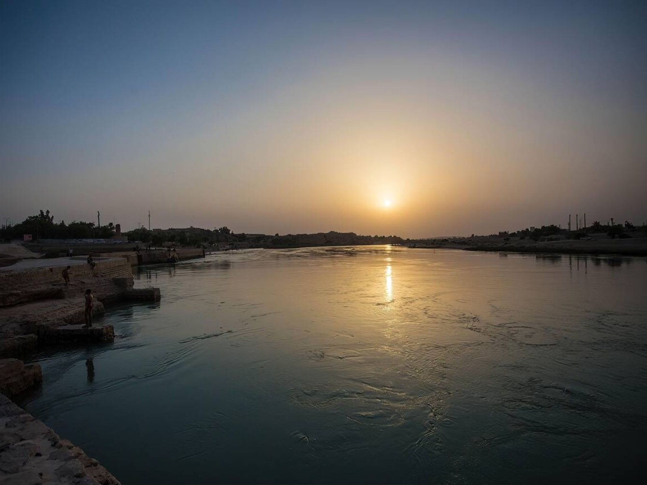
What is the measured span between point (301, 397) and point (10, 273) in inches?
522

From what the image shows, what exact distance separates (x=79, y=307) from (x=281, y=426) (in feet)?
35.1

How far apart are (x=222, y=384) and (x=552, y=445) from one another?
5.70 meters

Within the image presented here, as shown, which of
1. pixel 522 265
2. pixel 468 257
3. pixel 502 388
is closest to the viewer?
pixel 502 388

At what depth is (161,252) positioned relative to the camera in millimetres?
48188

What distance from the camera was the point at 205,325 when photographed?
12409 millimetres

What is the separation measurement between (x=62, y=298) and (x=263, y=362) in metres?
10.6

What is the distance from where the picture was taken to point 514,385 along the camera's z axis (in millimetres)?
6886

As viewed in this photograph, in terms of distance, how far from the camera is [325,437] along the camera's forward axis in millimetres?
5233

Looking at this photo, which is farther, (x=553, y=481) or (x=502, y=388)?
(x=502, y=388)

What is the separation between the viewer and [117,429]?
5.59m

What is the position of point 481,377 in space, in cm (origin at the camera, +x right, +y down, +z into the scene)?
(320, 276, 726)

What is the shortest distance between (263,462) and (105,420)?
3.13m

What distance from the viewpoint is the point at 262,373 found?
777cm

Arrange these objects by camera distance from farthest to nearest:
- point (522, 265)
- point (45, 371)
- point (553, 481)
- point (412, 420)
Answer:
point (522, 265), point (45, 371), point (412, 420), point (553, 481)

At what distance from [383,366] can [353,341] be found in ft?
6.75

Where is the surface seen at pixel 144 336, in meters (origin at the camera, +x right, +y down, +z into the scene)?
(-5.59, 2.94, 10.91)

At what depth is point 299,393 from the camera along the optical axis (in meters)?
6.72

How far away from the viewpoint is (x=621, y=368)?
7.61 metres

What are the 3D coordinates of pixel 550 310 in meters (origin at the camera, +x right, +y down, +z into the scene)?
(8.59, 2.59, 13.64)

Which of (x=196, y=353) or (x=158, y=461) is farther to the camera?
(x=196, y=353)

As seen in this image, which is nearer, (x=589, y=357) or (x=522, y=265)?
(x=589, y=357)

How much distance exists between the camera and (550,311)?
1346 cm
